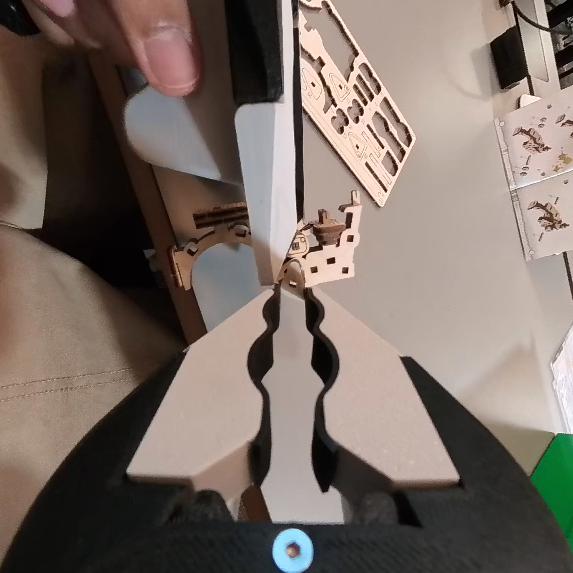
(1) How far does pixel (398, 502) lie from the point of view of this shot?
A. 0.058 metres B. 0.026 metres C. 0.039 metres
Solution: A.
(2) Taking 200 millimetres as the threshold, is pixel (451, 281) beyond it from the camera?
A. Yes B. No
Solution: A.
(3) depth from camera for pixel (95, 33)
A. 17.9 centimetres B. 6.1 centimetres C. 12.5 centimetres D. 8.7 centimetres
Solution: C.
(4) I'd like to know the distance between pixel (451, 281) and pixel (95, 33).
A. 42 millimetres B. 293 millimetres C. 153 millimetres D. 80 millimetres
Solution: B.
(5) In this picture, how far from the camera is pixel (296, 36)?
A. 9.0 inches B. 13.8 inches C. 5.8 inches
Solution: C.
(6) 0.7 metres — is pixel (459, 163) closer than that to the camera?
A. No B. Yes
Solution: B.
